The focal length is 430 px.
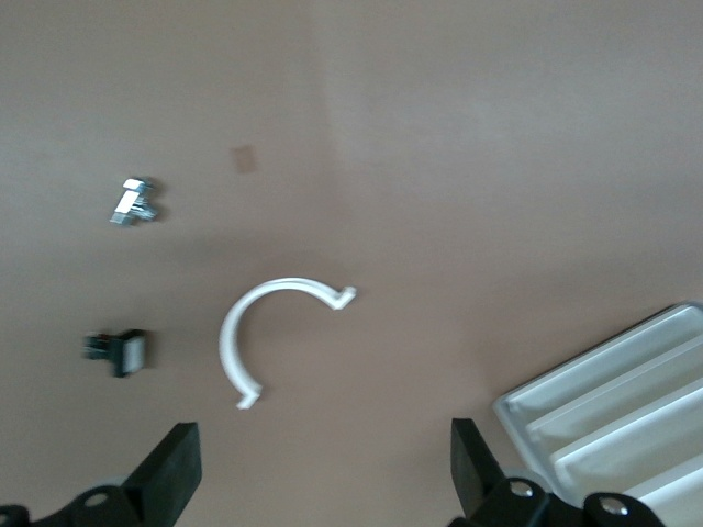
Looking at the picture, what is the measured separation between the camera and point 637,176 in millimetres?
502

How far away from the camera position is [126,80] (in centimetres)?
45.7

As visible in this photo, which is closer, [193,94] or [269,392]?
[193,94]

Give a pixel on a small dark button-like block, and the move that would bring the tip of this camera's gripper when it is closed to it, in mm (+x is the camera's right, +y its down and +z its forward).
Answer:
[119,351], offset (-261, 34, 322)

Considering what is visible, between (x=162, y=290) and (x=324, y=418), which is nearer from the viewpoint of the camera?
(x=162, y=290)

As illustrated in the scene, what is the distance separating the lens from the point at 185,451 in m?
0.137

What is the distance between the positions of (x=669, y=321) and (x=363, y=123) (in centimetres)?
44.3

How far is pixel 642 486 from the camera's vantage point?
1.124 ft

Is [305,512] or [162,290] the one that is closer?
[162,290]

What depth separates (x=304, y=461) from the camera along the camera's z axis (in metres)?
0.559

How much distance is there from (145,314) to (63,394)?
0.152 m

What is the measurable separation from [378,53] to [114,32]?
0.923ft

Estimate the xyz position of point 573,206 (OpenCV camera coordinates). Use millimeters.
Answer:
(262, -73, 506)

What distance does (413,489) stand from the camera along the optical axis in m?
0.574

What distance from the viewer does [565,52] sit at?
47.1 centimetres

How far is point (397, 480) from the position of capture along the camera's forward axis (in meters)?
0.570

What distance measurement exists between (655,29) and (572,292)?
30.8 centimetres

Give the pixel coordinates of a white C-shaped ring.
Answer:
(276, 342)

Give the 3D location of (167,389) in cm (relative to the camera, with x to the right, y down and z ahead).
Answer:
(-23.5, 15.2, 53.0)
